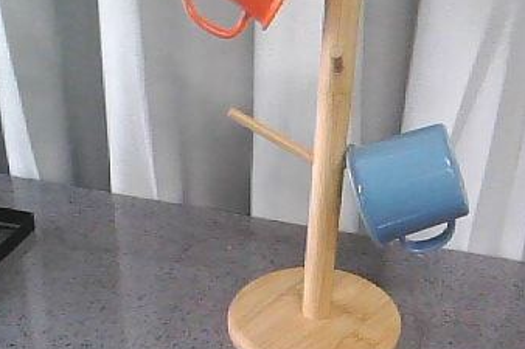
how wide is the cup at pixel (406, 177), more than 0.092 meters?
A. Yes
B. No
B
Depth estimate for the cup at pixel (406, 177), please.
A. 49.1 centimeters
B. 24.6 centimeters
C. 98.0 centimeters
A
